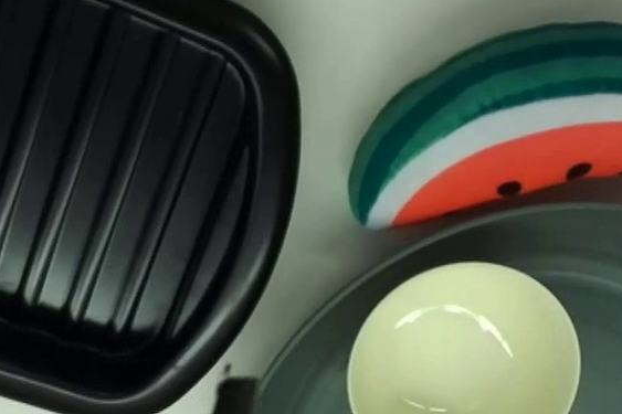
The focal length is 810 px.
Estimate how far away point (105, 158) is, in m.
0.293
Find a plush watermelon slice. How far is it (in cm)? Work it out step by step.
Pixel: (572, 102)
Edges: (518, 32), (547, 186)
Size in pixels = √((547 - 518)² + (186 - 32)²) = 157 px
Real size ≈ 5.1 cm
Distance from the camera = focal length · real size / size in pixels = 810 · 5.1 / 157 = 26.3 cm
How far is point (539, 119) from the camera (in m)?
0.251
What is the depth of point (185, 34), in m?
0.258
